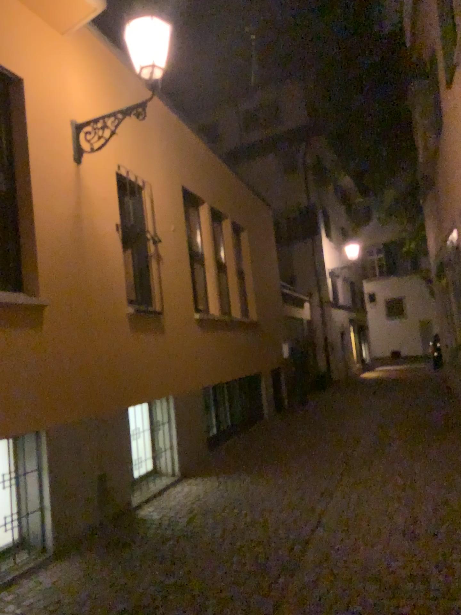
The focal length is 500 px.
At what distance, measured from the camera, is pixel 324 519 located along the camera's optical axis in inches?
172

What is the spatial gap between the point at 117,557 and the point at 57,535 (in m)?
0.67

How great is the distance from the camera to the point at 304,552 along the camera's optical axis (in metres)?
3.70

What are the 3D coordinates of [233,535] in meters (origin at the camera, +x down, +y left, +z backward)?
(1.87, -0.03, -4.01)

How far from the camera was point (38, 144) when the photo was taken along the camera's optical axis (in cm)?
466

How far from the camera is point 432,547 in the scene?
11.4ft

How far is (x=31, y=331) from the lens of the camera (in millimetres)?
4145

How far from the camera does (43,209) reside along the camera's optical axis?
4.54m

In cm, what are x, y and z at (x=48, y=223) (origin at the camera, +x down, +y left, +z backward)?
(-70, 164, -455)

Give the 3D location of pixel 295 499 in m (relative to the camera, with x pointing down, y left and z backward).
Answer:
(1.93, -0.64, -4.88)

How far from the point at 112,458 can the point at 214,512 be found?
1.12 metres

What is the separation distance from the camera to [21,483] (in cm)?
396

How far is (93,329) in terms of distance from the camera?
4898 mm

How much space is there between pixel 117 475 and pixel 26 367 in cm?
158

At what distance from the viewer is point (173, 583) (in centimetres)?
349
